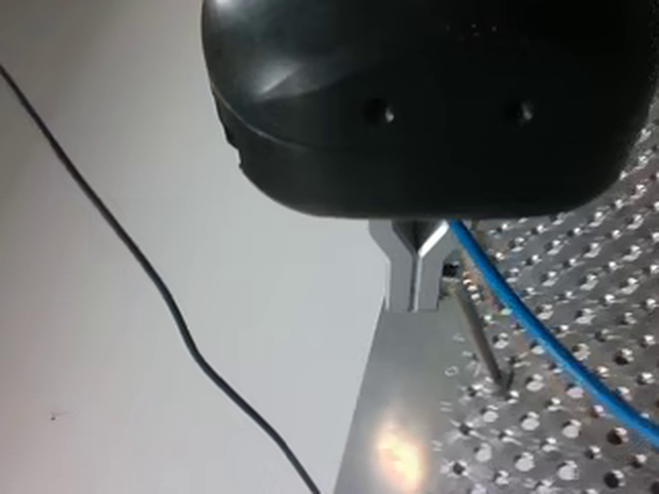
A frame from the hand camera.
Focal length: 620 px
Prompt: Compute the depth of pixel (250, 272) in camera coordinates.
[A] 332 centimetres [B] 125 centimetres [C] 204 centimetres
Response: [B]

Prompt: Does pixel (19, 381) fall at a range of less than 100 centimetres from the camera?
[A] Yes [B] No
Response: [B]

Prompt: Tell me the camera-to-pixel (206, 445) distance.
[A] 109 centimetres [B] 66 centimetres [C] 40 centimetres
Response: [A]

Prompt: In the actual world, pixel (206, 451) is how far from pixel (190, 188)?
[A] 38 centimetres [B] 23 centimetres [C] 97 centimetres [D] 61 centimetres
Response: [D]

